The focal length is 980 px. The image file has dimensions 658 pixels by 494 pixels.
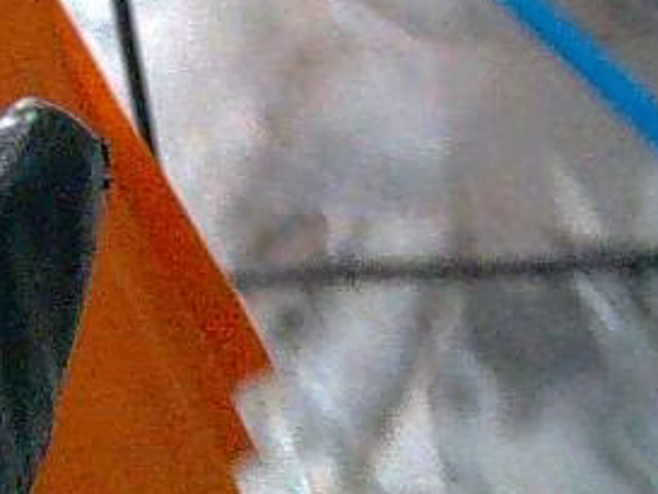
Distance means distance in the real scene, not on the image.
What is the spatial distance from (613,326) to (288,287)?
318 millimetres

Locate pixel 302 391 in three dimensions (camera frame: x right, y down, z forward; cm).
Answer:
(-2.6, 13.3, 94.1)

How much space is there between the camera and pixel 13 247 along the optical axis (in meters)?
0.076

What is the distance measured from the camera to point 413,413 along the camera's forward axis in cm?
91.4

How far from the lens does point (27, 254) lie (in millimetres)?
79

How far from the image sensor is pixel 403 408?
3.008 feet

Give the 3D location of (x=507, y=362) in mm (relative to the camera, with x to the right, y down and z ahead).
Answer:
(164, 105, 929)

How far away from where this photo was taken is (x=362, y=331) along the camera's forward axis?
970mm

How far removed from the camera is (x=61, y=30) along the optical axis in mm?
418

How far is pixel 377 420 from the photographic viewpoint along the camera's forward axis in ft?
3.003

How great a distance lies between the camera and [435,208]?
105.3cm

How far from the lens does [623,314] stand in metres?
0.938

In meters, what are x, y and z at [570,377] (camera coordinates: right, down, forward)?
(0.218, 0.116, 0.911)

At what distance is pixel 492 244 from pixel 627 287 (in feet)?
0.456

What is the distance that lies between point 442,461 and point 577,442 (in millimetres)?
118
